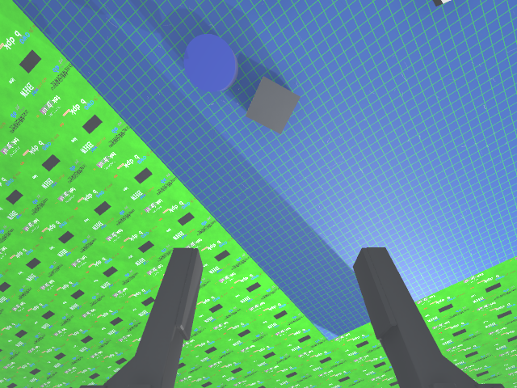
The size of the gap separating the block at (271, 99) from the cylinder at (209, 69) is 2.7 centimetres.
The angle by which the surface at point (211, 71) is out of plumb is 90 degrees.
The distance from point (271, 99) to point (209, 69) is 6.8 centimetres.
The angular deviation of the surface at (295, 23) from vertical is 90 degrees.
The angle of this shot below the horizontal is 66 degrees.
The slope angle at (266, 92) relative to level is 0 degrees.
